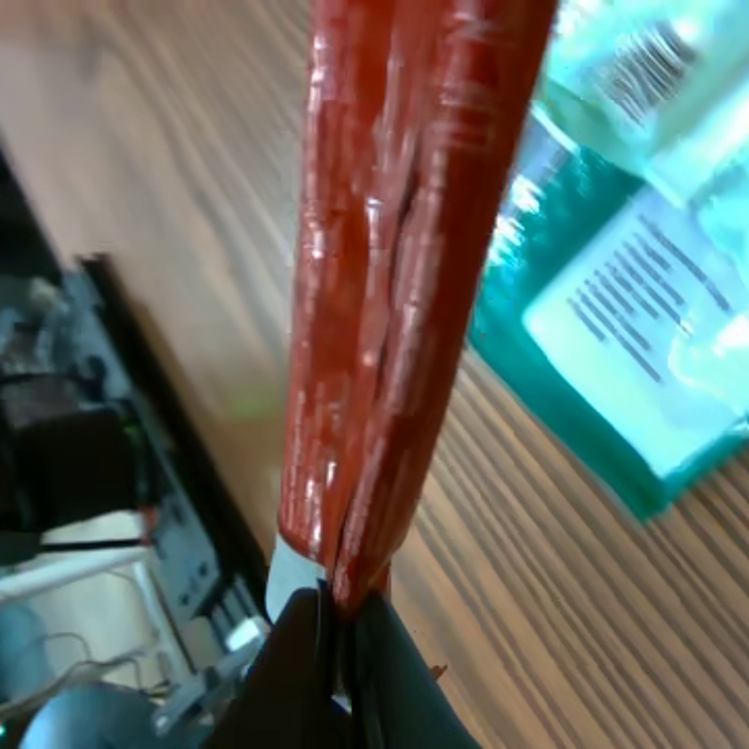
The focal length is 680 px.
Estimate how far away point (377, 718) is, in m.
0.060
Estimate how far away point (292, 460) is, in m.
0.089
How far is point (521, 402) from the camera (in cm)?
22.4
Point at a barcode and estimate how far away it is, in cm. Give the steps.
Position in the image: (641, 80)
Opposite edges: (614, 103), (678, 38)
Size in the image = √((678 − 614)² + (103 − 38)²) = 91 px
Physical size ≈ 1.7 cm
Depth = focal length × physical size / size in the image = 680 × 1.7 / 91 = 12.7 cm
